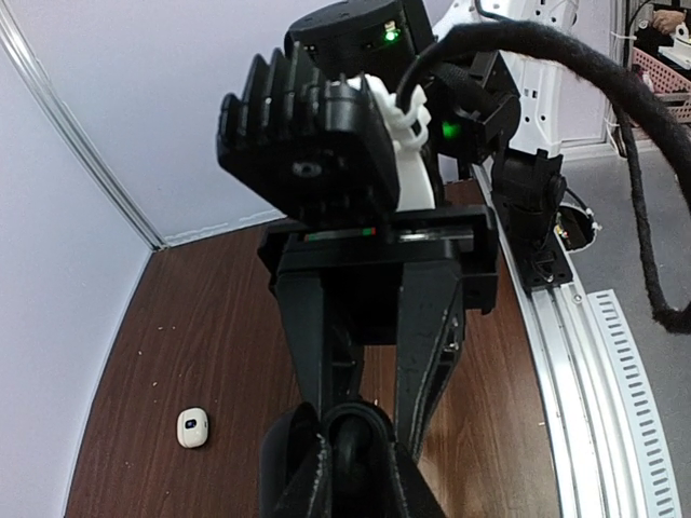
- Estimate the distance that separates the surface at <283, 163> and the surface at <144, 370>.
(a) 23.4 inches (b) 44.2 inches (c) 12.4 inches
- a
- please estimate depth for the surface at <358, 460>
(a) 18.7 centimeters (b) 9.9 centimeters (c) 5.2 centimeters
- b
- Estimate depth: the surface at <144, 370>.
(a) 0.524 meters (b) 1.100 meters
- a
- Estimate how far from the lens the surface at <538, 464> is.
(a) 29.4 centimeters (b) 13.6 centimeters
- a
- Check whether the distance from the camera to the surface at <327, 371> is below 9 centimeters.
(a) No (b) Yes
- a
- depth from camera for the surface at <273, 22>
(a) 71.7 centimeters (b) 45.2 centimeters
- b
